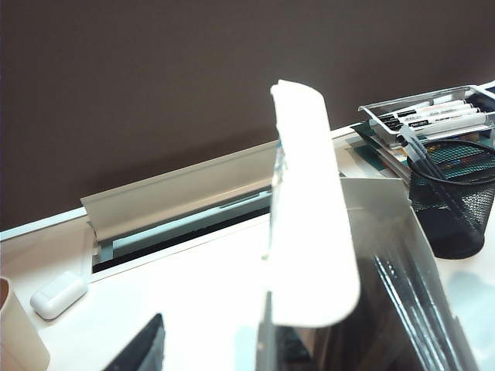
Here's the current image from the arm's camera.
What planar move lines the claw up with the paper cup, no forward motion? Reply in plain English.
Just 20 centimeters to the left and 20 centimeters down.
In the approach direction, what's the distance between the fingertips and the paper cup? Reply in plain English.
14 centimeters ahead.
